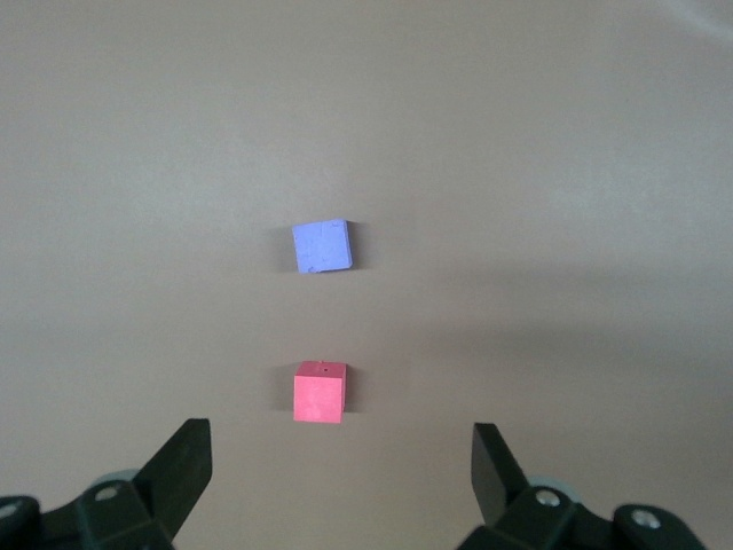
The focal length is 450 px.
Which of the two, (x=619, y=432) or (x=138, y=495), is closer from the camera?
(x=138, y=495)

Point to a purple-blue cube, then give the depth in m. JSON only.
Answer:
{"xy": [322, 245], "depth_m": 0.529}

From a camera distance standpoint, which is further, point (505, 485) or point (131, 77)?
point (131, 77)

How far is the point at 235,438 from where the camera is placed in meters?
0.622

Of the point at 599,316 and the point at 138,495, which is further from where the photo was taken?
the point at 599,316

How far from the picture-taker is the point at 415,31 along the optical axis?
555 millimetres

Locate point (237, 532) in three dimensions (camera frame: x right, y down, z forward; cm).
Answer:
(-19.2, 36.6, 63.9)

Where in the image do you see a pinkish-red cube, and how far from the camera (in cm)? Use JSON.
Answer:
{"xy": [318, 393], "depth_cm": 55.2}

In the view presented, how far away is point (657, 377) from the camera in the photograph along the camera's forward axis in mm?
599

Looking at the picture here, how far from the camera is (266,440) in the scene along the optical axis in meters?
0.622

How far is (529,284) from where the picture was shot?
0.589 m

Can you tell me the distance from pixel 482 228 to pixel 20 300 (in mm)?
636

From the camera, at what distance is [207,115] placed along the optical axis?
57.2cm

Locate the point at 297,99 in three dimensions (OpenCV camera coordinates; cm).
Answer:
(-9.4, -23.2, 56.7)

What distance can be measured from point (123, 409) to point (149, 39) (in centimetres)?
49.8

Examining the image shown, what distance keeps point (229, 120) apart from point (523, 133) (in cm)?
38.0

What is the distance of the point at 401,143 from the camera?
0.571m

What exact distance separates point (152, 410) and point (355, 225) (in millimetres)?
385

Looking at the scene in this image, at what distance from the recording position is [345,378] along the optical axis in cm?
59.5
